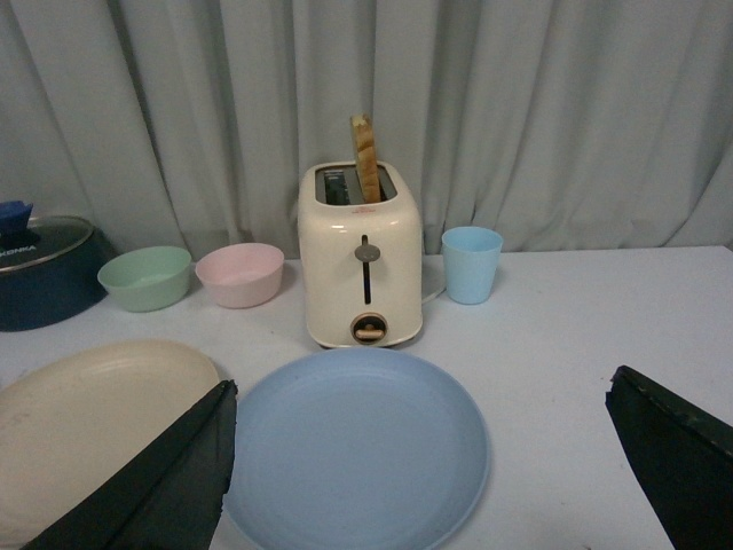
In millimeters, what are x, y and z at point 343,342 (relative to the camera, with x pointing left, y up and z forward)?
(26, -67, 496)

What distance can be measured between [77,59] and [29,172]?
183 mm

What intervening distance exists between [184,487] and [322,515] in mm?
294

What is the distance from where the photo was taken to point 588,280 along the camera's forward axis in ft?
2.132

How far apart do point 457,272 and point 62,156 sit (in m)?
0.538

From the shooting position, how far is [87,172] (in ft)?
1.956

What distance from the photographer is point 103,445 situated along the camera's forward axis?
0.402m

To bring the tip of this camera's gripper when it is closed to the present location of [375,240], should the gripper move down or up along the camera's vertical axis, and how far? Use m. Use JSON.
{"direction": "up", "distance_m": 0.062}

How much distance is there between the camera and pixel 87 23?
0.503m

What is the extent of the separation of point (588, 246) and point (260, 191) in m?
0.507

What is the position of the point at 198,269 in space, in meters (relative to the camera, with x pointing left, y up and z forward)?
(0.226, 0.014, 0.611)

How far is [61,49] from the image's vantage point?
514mm

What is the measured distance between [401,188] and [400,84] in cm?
13.9

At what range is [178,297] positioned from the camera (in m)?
0.607

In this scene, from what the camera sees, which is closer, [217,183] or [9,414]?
[9,414]

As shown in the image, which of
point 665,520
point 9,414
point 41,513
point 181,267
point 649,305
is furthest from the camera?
point 181,267

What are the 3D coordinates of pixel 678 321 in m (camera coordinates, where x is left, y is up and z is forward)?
(-0.386, -0.051, 0.560)

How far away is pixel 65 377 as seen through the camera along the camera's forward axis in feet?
1.531

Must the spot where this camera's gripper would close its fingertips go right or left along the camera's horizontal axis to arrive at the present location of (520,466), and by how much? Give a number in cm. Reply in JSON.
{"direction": "right", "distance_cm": 12.0}

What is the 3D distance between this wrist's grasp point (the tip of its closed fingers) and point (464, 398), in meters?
0.336

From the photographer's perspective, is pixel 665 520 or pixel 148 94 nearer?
pixel 665 520

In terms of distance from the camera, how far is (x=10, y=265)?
52.2cm

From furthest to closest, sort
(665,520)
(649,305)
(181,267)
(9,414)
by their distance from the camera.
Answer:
(181,267) > (649,305) > (9,414) > (665,520)

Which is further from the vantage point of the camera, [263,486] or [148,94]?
[148,94]

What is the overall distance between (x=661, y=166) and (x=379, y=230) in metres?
0.456

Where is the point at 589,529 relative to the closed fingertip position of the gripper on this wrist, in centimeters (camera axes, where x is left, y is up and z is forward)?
(-15.5, -16.0, 23.0)

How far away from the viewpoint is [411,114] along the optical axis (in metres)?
0.564
